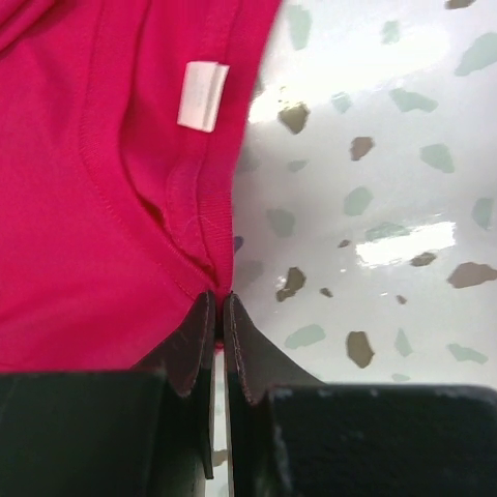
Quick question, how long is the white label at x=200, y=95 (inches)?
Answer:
1.1 inches.
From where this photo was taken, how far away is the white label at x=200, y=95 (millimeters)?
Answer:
176 millimeters.
